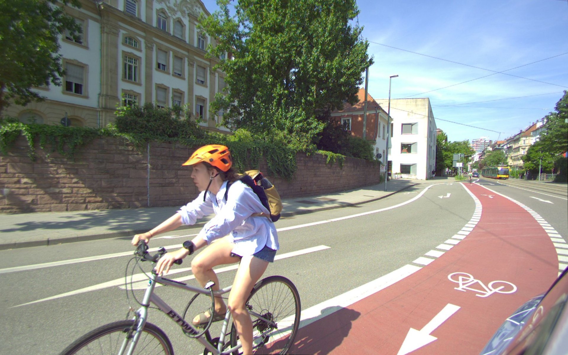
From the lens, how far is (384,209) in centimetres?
1252

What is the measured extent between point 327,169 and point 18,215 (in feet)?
46.3

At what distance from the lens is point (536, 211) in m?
12.0

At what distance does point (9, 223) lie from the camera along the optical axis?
7.23m

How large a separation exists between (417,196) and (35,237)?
18.2m

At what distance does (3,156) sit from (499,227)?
46.6ft

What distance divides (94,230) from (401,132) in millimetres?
52720

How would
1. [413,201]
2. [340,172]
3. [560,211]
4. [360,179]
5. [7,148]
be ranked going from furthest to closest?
[360,179], [340,172], [413,201], [560,211], [7,148]

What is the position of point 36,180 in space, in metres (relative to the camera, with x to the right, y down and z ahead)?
(-7.25, 0.20, 8.74)

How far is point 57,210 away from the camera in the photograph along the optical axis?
8978 mm

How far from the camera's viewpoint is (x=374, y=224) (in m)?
8.63

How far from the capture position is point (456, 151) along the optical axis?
7707 cm

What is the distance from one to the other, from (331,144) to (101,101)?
21586 millimetres

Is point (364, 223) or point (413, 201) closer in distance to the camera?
point (364, 223)

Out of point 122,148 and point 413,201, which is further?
point 413,201

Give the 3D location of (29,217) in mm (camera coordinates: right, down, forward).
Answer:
(-6811, 1136, 7985)

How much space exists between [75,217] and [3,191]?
7.57ft

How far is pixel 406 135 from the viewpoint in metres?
51.7

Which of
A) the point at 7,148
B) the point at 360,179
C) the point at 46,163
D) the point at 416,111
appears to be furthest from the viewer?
the point at 416,111

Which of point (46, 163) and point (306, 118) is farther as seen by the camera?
point (306, 118)

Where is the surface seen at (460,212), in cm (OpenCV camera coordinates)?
(705, 145, 1149)

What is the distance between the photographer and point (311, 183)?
16472 mm

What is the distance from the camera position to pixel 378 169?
30189 millimetres
